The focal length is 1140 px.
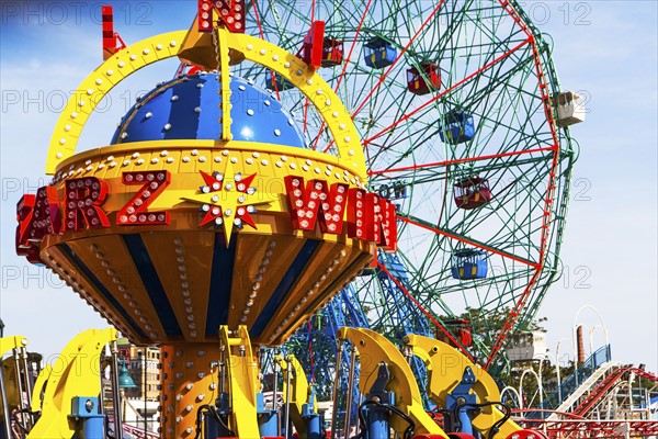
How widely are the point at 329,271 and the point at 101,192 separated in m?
3.77

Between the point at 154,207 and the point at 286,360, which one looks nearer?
the point at 154,207

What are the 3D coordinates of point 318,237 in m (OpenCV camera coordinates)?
(-0.15, 0.27, 16.84)

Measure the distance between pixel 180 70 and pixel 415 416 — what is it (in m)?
33.1

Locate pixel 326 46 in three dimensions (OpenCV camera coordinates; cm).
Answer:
(-11, -700, 4612)

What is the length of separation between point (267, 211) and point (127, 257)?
7.11ft

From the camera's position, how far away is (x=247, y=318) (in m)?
17.4

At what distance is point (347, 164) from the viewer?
18.1 metres

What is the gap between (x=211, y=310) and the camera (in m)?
17.1

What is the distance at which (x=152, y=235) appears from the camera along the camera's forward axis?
53.4ft

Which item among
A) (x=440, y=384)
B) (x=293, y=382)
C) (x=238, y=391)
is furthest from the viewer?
(x=293, y=382)

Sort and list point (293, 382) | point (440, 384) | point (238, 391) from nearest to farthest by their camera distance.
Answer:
point (238, 391) → point (440, 384) → point (293, 382)

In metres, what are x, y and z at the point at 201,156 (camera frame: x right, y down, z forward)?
(-1.84, -0.91, 16.38)

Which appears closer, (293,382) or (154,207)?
(154,207)

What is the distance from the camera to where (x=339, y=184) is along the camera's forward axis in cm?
1695

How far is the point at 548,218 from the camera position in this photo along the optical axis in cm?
5022

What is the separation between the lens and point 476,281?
5194cm

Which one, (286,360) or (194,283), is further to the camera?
(286,360)

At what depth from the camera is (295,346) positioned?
5722 centimetres

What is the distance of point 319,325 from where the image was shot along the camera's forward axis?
52.7m

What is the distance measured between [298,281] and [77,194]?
11.7 ft

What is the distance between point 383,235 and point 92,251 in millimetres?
4550

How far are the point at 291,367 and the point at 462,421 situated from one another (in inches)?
214
